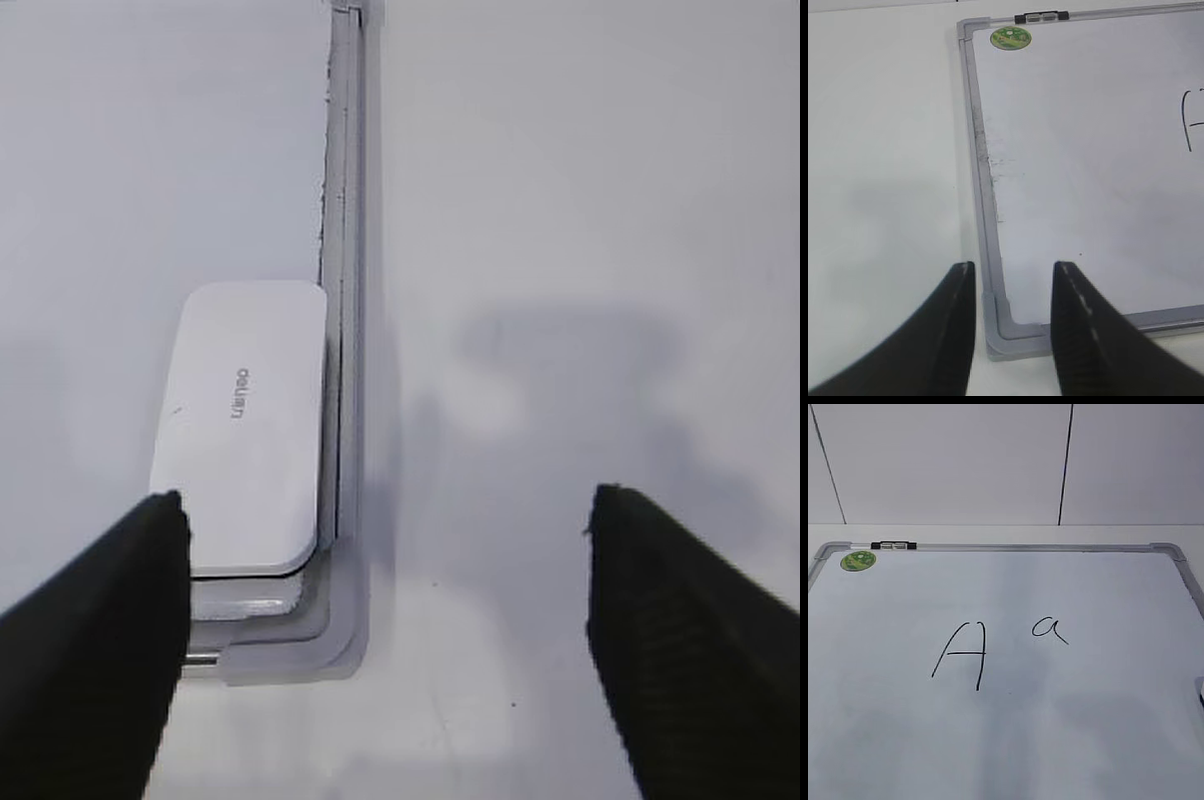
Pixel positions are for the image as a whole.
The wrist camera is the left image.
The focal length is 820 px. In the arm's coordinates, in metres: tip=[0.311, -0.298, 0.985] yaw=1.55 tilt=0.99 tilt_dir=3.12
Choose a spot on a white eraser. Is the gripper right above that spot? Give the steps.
White eraser: pixel (240, 425)
Spot straight below the gripper: (376, 743)
Error right in the image ≈ -0.051 m
Error up in the image ≈ 0.104 m
Image right, in the arm's axes = (cos(yaw), sin(yaw)) = (cos(1.55), sin(1.55)) = (0.021, 1.000)
Image up, in the arm's axes = (-sin(yaw), cos(yaw)) = (-1.000, 0.021)
Move = error right × image right + error up × image up = -0.051 × (0.021, 1.000) + 0.104 × (-1.000, 0.021) = (-0.105, -0.049) m
New position = tip + move = (0.311, -0.298) + (-0.105, -0.049) = (0.206, -0.347) m
Length of the move = √((-0.105)² + (-0.049)²) = 0.116 m
Lined up (within 0.02 m)? 0.116 ≥ 0.02, so no
